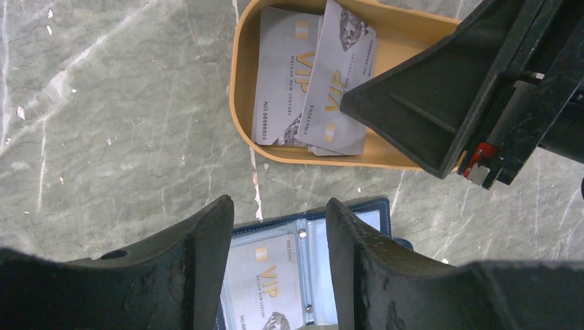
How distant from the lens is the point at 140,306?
5.9cm

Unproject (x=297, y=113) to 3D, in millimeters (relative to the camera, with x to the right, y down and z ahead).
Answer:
(5, -37, 205)

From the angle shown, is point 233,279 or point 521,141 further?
point 233,279

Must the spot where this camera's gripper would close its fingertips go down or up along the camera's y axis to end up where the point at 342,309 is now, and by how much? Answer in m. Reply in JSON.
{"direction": "down", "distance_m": 0.032}

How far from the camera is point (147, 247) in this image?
0.08 metres

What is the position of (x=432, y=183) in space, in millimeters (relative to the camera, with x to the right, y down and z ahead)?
(126, 15, 265)

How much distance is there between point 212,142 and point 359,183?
0.399 feet

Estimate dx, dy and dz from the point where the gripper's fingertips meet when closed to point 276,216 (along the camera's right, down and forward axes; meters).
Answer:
(-0.005, 0.021, 0.084)

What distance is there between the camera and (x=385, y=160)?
21.6 cm

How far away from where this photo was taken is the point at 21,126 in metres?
0.18

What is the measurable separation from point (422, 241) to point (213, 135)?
0.692 ft

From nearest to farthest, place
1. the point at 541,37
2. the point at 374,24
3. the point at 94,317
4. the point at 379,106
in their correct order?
the point at 94,317 < the point at 541,37 < the point at 379,106 < the point at 374,24

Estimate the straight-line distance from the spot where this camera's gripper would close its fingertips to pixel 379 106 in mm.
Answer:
78

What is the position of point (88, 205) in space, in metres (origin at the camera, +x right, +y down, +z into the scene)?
(-0.135, 0.026, 0.197)

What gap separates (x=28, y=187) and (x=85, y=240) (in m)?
0.05

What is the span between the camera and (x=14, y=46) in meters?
0.17

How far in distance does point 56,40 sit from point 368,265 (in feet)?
0.70

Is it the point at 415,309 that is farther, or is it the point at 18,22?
the point at 18,22

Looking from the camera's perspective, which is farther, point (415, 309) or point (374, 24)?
point (374, 24)

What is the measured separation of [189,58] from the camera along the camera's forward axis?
0.639 ft

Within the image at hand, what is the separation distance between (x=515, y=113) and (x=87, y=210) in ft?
0.81

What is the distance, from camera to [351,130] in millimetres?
203

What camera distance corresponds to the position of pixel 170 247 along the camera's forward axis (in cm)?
8.1

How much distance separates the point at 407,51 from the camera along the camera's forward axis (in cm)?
23.1

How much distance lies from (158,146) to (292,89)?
0.10 m

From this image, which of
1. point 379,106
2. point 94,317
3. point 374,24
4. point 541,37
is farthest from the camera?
point 374,24

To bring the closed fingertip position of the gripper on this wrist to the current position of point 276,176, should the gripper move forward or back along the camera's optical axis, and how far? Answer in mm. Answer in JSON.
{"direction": "forward", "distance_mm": 77}
